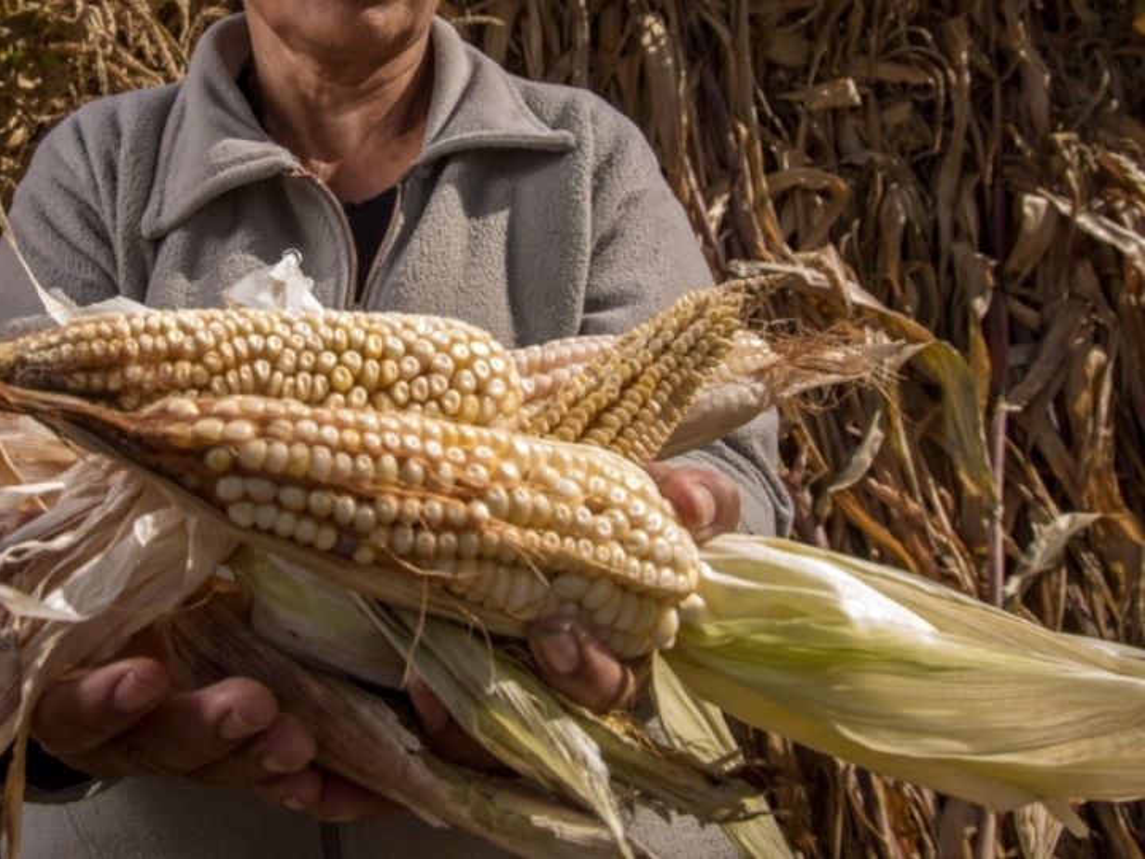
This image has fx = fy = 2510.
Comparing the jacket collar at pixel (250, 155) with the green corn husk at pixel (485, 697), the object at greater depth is the jacket collar.
